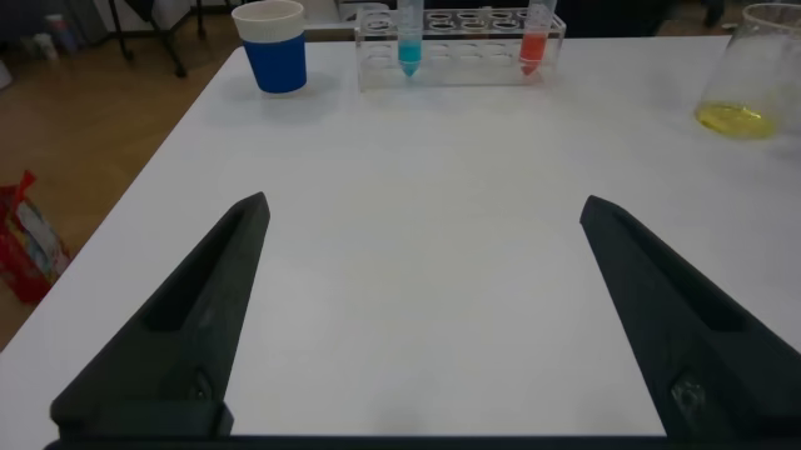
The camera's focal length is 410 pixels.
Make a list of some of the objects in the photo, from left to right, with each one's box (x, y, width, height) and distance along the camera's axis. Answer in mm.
blue and white cup: [232, 0, 75, 94], 423 mm
clear plastic tube rack: [355, 9, 211, 82], 521 mm
tube with blue liquid: [398, 0, 26, 78], 453 mm
tube with red liquid: [519, 0, 38, 76], 452 mm
glass beaker: [695, 4, 106, 135], 371 mm

